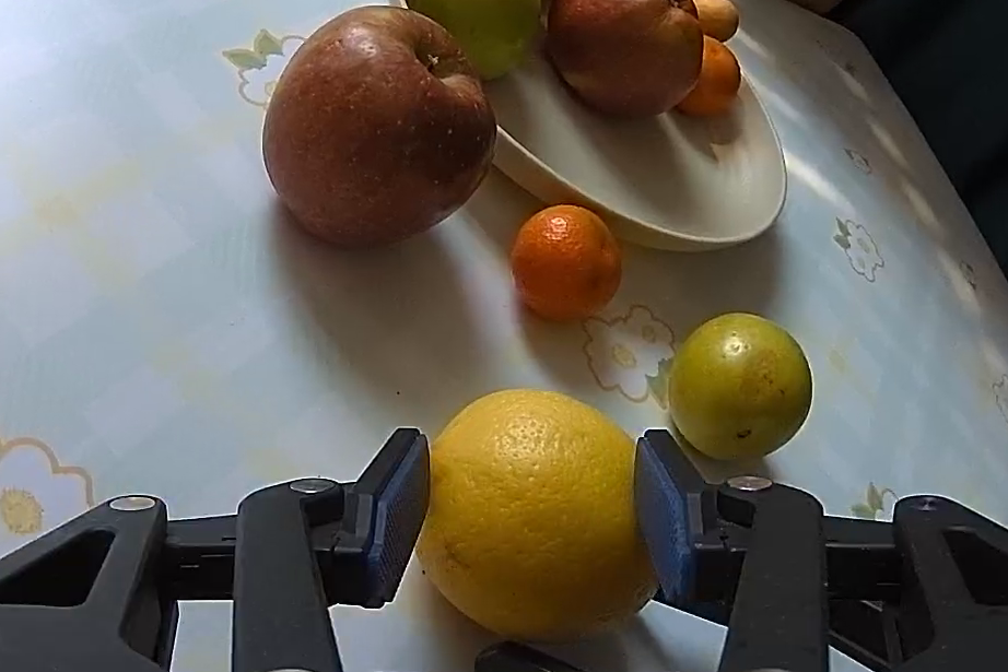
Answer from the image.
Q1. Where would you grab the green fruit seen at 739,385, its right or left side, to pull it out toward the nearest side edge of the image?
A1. Right

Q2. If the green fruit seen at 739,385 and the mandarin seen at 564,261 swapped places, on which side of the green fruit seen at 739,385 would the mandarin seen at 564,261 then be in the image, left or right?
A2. Right

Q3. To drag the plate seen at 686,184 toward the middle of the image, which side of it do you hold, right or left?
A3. Left

